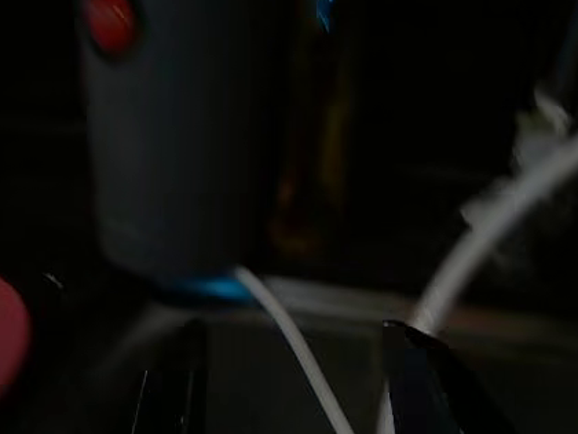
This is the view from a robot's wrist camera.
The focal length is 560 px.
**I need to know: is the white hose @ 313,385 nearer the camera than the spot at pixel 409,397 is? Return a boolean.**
False

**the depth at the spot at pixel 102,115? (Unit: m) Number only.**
0.327

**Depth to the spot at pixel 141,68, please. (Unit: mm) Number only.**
302

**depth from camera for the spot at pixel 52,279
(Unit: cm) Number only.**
33.9

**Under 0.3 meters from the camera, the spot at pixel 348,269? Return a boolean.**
False

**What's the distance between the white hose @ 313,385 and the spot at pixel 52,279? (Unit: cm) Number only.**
18.5

